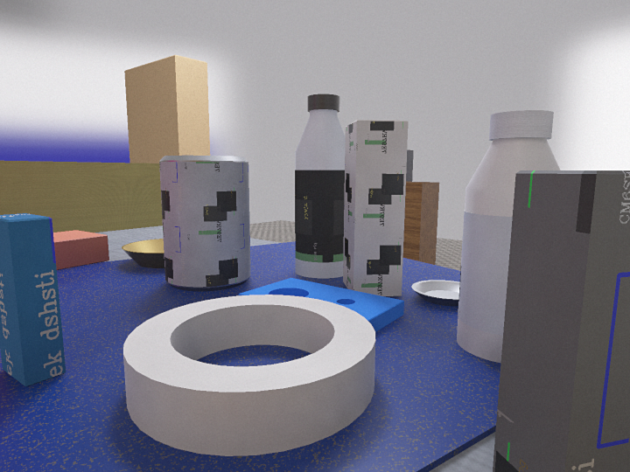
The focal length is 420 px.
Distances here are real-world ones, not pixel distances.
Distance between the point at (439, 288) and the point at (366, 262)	7 centimeters
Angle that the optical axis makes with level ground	9 degrees
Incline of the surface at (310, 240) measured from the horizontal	90 degrees
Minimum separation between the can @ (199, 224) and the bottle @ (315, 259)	5 centimeters
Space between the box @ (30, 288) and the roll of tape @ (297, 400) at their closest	4 centimeters
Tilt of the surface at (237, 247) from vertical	0 degrees
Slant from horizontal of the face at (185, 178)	90 degrees
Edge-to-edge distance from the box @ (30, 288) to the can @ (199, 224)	13 centimeters
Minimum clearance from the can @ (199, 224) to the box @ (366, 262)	8 centimeters
